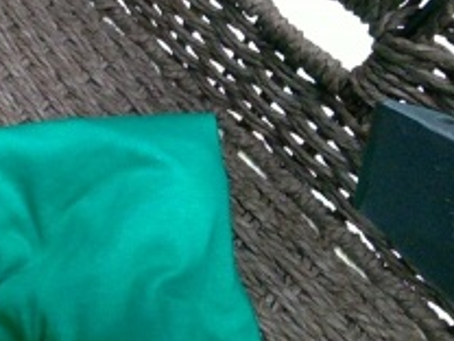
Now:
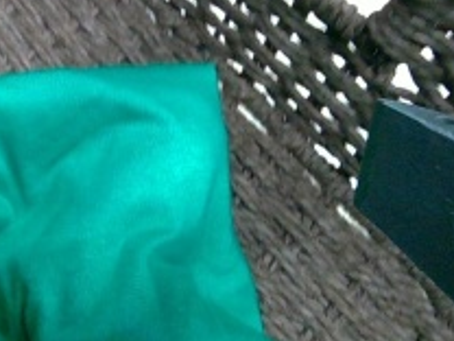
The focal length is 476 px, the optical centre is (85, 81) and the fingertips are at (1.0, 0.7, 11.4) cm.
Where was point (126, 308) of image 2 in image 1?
[137, 338]
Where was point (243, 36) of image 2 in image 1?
[241, 88]
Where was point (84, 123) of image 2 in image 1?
[96, 168]
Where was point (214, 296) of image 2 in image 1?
[219, 332]
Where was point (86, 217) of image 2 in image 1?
[98, 254]
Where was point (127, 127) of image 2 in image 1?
[136, 172]
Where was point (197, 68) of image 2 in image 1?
[199, 118]
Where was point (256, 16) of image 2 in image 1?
[252, 70]
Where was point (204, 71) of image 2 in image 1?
[205, 120]
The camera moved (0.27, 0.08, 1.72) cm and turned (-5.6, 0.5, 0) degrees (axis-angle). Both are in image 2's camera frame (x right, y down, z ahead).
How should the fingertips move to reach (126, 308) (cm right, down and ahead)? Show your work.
Same point in image 1: (137, 338)
Lens distortion: small
Without the rotation = (137, 338) rotated by (5.6, -0.5, 0) degrees = (131, 281)
Shift in y = 281 - 308 = -27 px
Pixels from centre = 281 - 81 = 200 px
Depth = (focal length · move down - pixels from centre · move ahead) / shift = (476 · 0.08 - 200 · 1.72) / (-27) = (38.08 - 344) / (-27) = -305.92 / (-27) = 11.3 cm
Right of the camera = (x - centre x) · depth / focal length = (126 - 85) · 11.3 / 476 = 1.0 cm
Down from the camera = (y - centre y) · depth / focal length = (308 - 81) · 11.3 / 476 = 5.4 cm
Offset = (right, down, depth) - fingertips = (1.0, 5.4, 11.3) - (1.0, 0.7, 11.4) = (0.0, 4.7, -0.1) cm
Would the fingertips close on that exact spot? no
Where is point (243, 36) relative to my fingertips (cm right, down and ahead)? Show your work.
Same point in image 1: (241, 88)
Lens distortion: small
Without the rotation = (241, 88) rotated by (5.6, -0.5, 0) degrees = (237, 41)
Shift in x = 237 - 243 = -6 px, too small to triangulate
Depth by eye ≈ 19.2 cm
Right of the camera = (x - centre x) · depth / focal length = (243 - 85) · 19.2 / 476 = 6.4 cm
Down from the camera = (y - centre y) · depth / focal length = (36 - 81) · 19.2 / 476 = -1.8 cm
Offset = (right, down, depth) - fingertips = (6.4, -1.8, 19.2) - (1.0, 0.7, 11.4) = (5.4, -2.5, 7.8) cm
Would the fingertips close on that exact spot? no
